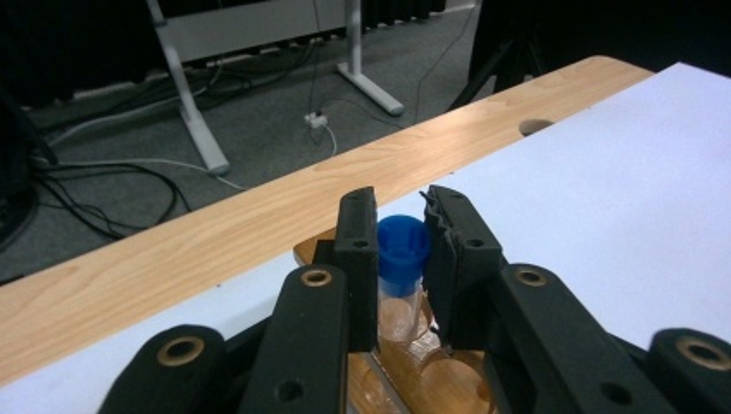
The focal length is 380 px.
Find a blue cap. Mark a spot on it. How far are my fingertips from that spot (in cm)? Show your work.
Where the fingertips would meet: at (399, 229), depth ≈ 11.2 cm
Blue cap: at (402, 230), depth ≈ 9.2 cm
Forward = object depth − fingertip depth = 9.2 − 11.2 = -2.0 cm
Right of the fingertips ≈ -0.1 cm
Down from the fingertips ≈ -0.1 cm
Distance = √(forward² + right² + down²) = √((-2.0)² + (-0.1)² + (-0.1)²) = 2.0 cm
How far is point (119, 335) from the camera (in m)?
0.212
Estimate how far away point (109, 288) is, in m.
0.254
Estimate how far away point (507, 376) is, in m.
0.067
